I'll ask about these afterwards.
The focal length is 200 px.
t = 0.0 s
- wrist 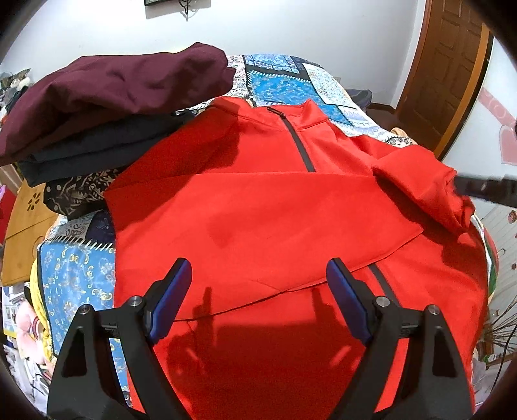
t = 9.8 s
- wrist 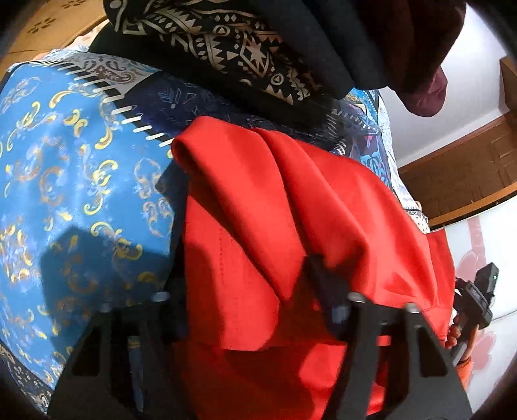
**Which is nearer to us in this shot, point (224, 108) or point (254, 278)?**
point (254, 278)

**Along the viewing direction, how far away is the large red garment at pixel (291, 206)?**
about 10.1 centimetres

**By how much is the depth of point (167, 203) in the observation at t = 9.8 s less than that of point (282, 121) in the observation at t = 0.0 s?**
19.8 centimetres

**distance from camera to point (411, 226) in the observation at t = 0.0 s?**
about 18.8 centimetres

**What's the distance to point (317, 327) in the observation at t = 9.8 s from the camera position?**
about 8.1 centimetres

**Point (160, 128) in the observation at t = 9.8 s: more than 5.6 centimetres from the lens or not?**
yes

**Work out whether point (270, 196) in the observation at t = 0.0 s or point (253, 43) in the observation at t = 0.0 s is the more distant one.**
point (253, 43) in the observation at t = 0.0 s

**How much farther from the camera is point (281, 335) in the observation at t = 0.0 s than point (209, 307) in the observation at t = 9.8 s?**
6.1 centimetres

